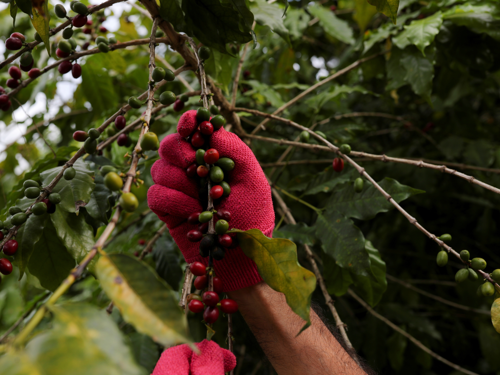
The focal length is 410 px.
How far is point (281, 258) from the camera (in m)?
0.238
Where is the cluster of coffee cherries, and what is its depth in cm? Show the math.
Position in the image: (208, 296)
Opposite edges: (193, 262), (218, 317)
Span in the image = √((218 − 193)² + (317 − 262)²) = 60 px
Actual span ≈ 3.8 cm
Distance from the camera = focal length × actual span / span in the image = 410 × 3.8 / 60 = 26.0 cm
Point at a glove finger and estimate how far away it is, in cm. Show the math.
Position in the image: (173, 178)
Opposite edges: (152, 165), (198, 192)
Span in the image = √((198 − 152)² + (192 − 165)²) = 53 px
Actual span ≈ 3.9 cm
Distance from the camera = focal length × actual span / span in the image = 410 × 3.9 / 53 = 30.2 cm
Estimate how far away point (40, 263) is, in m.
0.315
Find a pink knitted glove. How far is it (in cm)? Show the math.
Position in the image: (186, 198)
Opposite edges: (178, 126), (255, 283)
Span in the image = √((255 − 178)² + (283 − 126)²) = 175 px
Actual span ≈ 12.9 cm
Distance from the camera = focal length × actual span / span in the image = 410 × 12.9 / 175 = 30.2 cm
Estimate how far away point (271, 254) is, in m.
0.245
